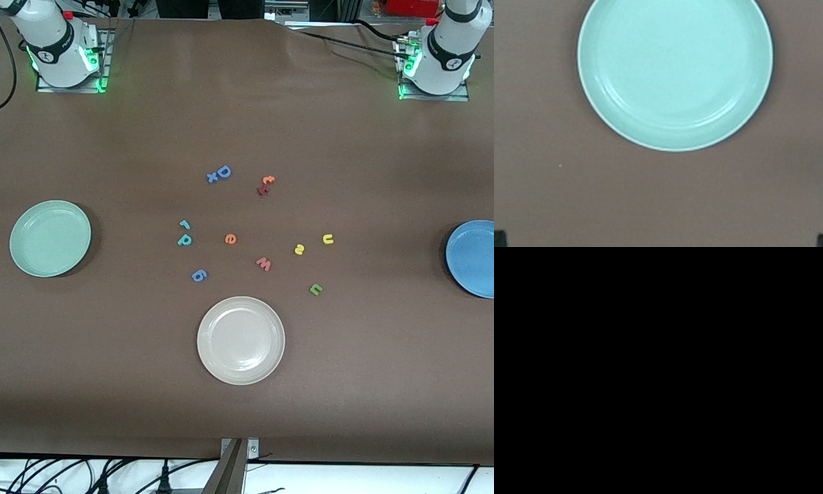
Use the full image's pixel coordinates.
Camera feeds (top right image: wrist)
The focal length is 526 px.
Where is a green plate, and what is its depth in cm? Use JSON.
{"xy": [675, 56], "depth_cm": 55.4}
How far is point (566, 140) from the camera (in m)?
0.581
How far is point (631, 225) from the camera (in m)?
0.600
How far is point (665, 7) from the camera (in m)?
0.543
